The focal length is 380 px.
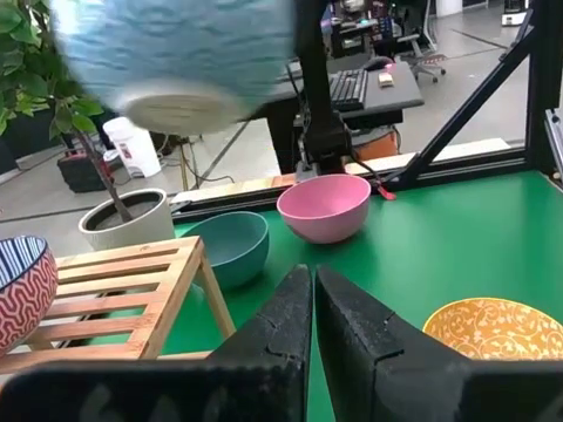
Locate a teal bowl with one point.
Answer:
(233, 245)

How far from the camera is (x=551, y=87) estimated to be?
2.009 ft

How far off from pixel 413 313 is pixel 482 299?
0.098 m

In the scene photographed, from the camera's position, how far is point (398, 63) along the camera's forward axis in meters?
1.501

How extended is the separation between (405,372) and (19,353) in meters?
0.316

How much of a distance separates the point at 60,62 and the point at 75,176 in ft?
13.563

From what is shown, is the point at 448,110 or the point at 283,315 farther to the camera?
the point at 448,110

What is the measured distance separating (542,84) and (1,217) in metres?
4.852

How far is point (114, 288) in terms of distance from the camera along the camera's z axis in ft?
1.068

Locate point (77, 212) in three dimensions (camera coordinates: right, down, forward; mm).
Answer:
(-1952, 18, 3604)

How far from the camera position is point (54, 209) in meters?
3.860

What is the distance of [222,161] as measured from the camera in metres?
3.653

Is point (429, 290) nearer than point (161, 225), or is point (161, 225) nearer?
point (429, 290)

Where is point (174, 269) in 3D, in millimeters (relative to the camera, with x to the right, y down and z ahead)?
(-94, 51, 331)

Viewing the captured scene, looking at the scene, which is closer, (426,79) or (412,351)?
(412,351)

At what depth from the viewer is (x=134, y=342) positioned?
256 mm

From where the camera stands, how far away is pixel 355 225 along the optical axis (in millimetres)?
580

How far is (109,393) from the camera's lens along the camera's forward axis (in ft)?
0.116
